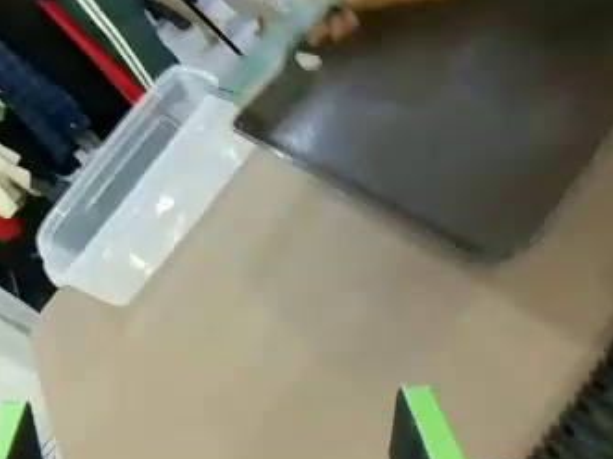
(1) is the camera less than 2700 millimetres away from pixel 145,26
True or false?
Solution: true
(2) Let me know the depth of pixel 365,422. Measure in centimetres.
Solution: around 49.2 centimetres
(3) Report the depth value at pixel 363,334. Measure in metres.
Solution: around 0.549 metres
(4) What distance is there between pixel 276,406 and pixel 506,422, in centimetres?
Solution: around 21.8 centimetres
